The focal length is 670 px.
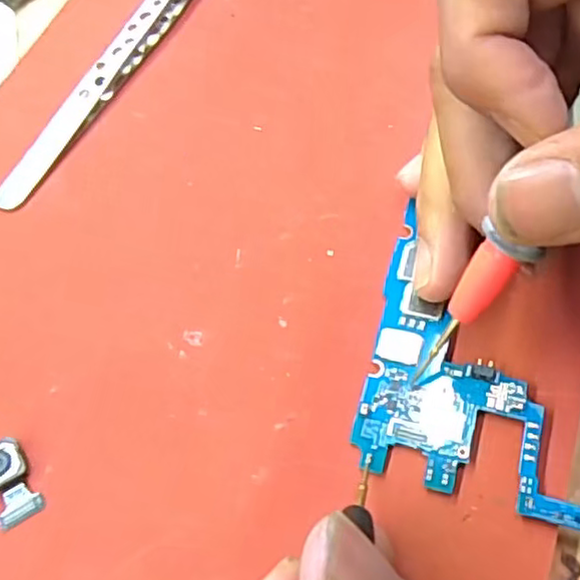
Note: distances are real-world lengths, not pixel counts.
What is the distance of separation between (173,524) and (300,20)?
0.163 m

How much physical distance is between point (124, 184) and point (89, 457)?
0.255 feet

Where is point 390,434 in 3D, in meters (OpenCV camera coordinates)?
(0.023, 0.034, 0.158)

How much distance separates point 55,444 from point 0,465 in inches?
0.48

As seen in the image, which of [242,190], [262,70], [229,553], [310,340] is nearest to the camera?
[229,553]

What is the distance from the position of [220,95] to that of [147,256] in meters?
0.061

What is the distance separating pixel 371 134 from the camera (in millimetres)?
200

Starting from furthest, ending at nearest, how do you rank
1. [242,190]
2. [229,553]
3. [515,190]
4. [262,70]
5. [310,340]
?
[262,70]
[242,190]
[310,340]
[229,553]
[515,190]

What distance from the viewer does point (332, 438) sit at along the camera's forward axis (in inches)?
6.28

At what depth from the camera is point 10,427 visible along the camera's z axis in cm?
16.9

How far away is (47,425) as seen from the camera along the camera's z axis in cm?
16.9

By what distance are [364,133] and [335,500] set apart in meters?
0.106

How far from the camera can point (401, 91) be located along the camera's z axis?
0.672ft

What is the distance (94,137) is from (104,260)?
44 millimetres

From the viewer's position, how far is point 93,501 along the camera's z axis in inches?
6.31

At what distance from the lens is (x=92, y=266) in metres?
0.188

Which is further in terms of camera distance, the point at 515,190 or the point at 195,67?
the point at 195,67

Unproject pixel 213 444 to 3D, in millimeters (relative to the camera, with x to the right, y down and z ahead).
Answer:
(-18, 36, 163)

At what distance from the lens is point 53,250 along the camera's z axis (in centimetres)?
19.1

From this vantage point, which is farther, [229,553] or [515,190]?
[229,553]

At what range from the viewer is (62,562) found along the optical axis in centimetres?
15.4

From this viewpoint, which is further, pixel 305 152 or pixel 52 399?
pixel 305 152

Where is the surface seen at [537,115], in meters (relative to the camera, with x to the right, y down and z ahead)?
(0.046, -0.032, 0.120)
